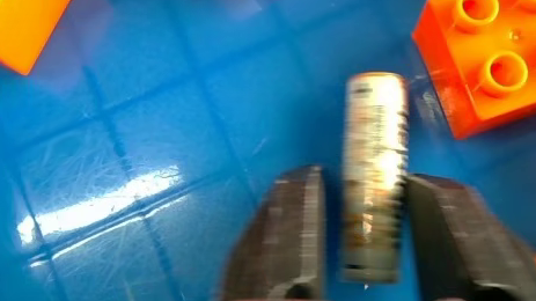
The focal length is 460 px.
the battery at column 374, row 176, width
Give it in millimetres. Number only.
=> 14
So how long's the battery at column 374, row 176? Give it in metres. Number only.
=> 0.047
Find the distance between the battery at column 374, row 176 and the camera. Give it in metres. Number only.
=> 0.102
